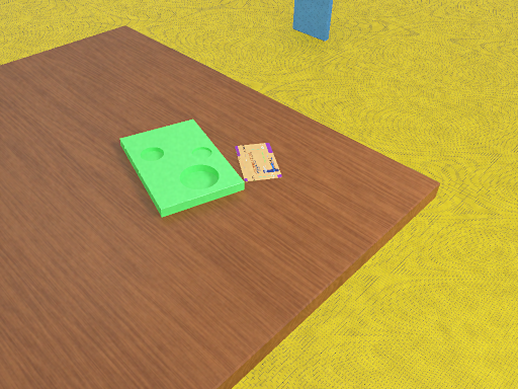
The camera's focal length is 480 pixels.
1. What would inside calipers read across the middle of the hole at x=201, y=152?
2.9 centimeters
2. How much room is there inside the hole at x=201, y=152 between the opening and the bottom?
0.4 centimeters
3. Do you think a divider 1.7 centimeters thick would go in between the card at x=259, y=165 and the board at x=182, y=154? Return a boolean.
false
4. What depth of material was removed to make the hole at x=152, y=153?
0.7 centimeters
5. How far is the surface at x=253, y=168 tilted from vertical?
90°
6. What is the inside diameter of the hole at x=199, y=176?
5.4 centimeters
